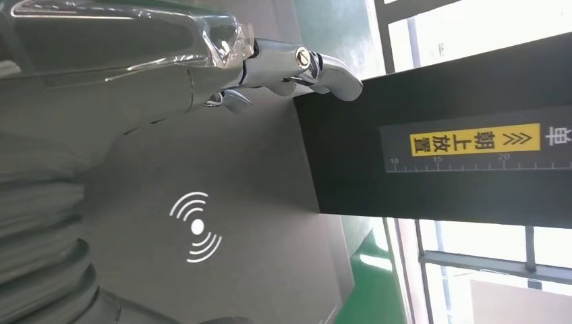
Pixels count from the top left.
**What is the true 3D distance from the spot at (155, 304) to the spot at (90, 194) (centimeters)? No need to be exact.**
8 cm.

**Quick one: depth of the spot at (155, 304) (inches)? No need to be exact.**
7 in.

